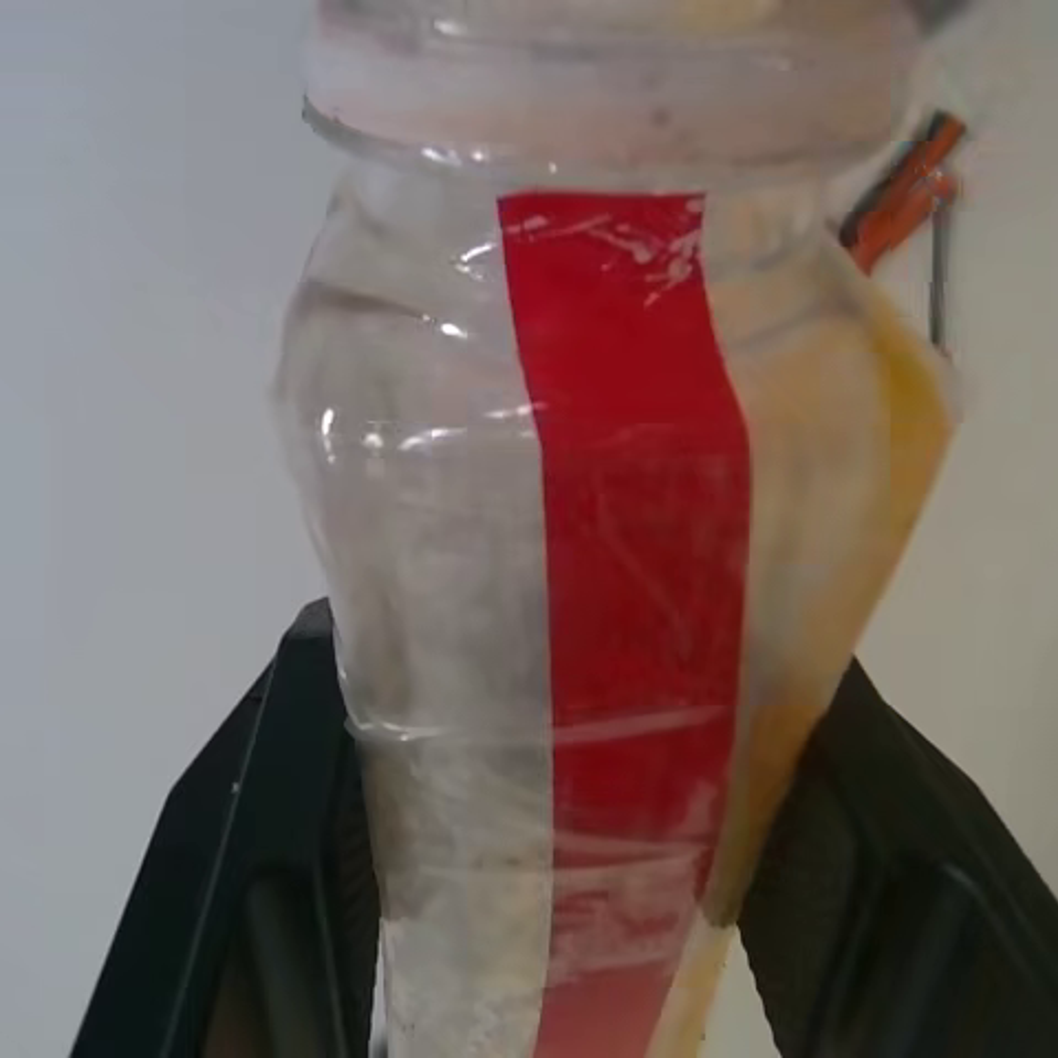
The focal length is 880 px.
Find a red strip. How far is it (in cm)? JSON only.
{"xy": [671, 611], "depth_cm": 5.9}
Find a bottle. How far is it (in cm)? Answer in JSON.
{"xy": [563, 640], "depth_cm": 6.0}
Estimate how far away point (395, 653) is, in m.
0.06
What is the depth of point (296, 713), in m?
0.07
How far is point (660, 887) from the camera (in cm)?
7.1
